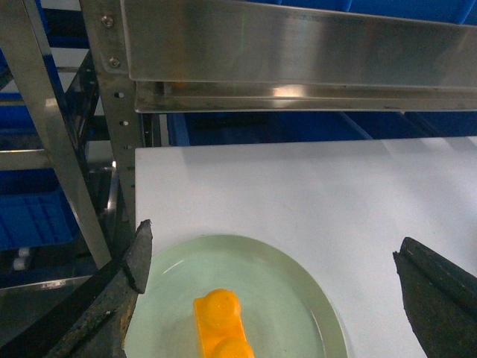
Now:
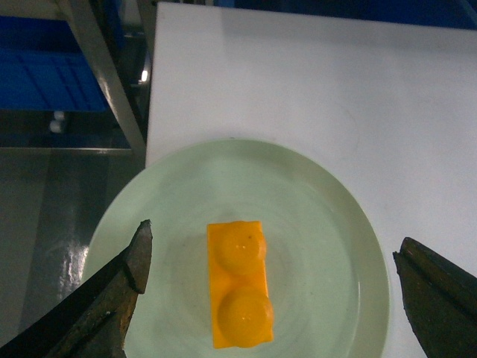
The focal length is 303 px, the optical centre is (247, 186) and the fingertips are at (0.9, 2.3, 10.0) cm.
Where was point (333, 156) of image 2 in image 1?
[281, 239]
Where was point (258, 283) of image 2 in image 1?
[238, 334]
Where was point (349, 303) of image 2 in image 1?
[317, 353]
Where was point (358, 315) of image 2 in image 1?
out of view
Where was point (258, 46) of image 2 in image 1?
[212, 169]
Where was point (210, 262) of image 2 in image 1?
[199, 328]
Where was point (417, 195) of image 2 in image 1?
[349, 257]
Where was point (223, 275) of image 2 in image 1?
[210, 336]
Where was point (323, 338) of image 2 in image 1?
out of view
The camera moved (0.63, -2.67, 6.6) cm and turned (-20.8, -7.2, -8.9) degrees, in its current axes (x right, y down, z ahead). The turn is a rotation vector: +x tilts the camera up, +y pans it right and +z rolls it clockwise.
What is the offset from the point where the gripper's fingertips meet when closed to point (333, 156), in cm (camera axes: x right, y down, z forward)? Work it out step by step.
Match in image 1: (281, 239)
Lens distortion: small
With the camera's turn undone = (281, 239) rotated by (20.8, 7.2, 8.9) degrees = (320, 136)
Disparity in y = 136 - 156 = -20 px
Pixels from centre = 136 - 186 = -50 px
Depth = (focal length × move down - pixels from centre × move ahead) / disparity = (303 × (-2.67) - (-50) × 6.6) / (-20) = (-809.01 - (-330)) / (-20) = -479.01 / (-20) = 24.0 cm
Right of the camera = (x - centre x) × depth / focal length = (333 - 247) × 24.0 / 303 = 6.8 cm
Down from the camera = (y - centre y) × depth / focal length = (156 - 186) × 24.0 / 303 = -2.4 cm
From the fingertips = (right, down, depth) - fingertips = (6.8, -2.4, 24.0) - (0.9, 2.3, 10.0) = (5.9, -4.7, 14.0) cm
Would closing now pinch that exact spot? no
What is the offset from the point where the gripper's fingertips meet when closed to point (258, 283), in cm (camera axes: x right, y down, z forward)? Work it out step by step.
Match in image 1: (238, 334)
Lens distortion: small
With the camera's turn undone = (238, 334) rotated by (20.8, 7.2, 8.9) degrees = (263, 214)
Disparity in y = 214 - 283 = -69 px
Pixels from centre = 214 - 186 = 28 px
Depth = (focal length × move down - pixels from centre × move ahead) / disparity = (303 × (-2.67) - 28 × 6.6) / (-69) = (-809.01 - 184.8) / (-69) = -993.81 / (-69) = 14.4 cm
Right of the camera = (x - centre x) × depth / focal length = (258 - 247) × 14.4 / 303 = 0.5 cm
Down from the camera = (y - centre y) × depth / focal length = (283 - 186) × 14.4 / 303 = 4.6 cm
From the fingertips = (right, down, depth) - fingertips = (0.5, 4.6, 14.4) - (0.9, 2.3, 10.0) = (-0.4, 2.3, 4.4) cm
Would closing now pinch that exact spot? no
